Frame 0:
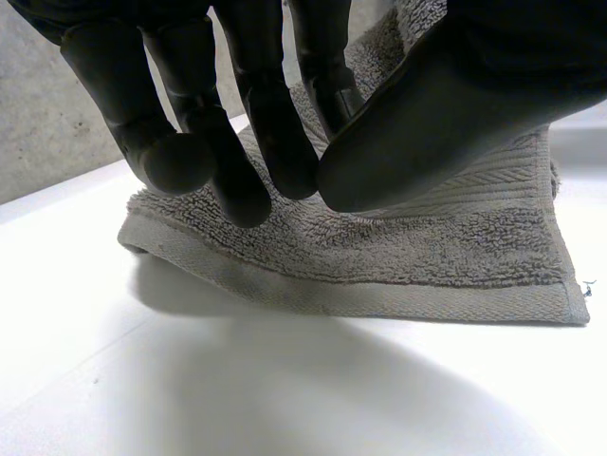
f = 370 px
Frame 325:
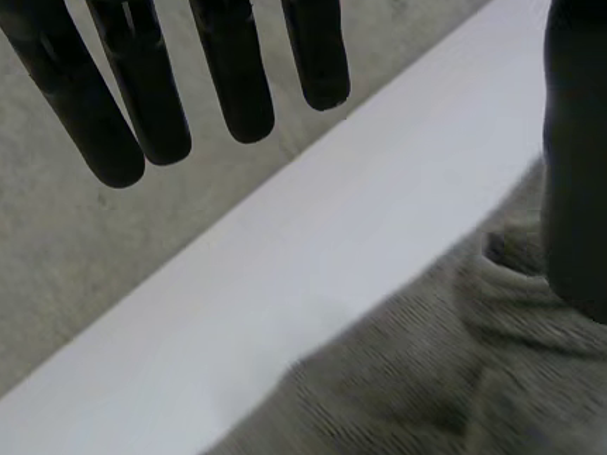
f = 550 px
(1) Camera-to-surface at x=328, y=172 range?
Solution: 0.565 meters
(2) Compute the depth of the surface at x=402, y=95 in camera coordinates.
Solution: 0.628 meters
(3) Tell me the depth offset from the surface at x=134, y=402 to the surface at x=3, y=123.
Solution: 0.114 meters
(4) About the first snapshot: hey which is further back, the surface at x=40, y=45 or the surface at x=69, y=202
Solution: the surface at x=40, y=45
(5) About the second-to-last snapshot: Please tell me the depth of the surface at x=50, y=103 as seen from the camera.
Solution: 0.586 meters
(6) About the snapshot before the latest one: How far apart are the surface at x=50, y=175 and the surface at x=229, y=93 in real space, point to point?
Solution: 0.392 meters
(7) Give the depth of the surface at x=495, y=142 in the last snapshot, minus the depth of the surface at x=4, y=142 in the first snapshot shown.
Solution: -0.119 meters
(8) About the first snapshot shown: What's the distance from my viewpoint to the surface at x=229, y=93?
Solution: 0.818 meters
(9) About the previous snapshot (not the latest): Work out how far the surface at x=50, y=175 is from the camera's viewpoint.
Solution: 0.601 meters
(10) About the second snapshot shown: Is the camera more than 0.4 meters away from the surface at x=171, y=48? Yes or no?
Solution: yes
